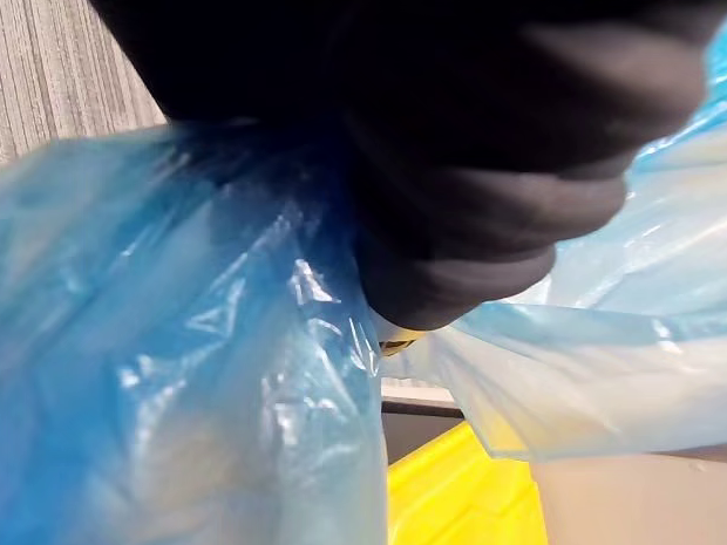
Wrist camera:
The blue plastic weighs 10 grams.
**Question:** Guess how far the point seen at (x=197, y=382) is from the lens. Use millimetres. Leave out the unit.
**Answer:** 98

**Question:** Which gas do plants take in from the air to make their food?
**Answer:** Plants take in carbon dioxide to make their food.

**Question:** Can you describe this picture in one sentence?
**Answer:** A blurry close-up shows dark, rounded gripper fingers against shiny, see-through blue plastic, with a bright yellow object and a beige surface below.

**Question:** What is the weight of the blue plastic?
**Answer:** The blue plastic weighs 10 grams.

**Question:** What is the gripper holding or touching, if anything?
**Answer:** It seems to be gripping thin, see-through blue plastic.

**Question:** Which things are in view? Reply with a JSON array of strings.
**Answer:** ["dark gripper fingers", "see-through blue plastic", "bright yellow object", "beige surface", "grey streaked surface"]

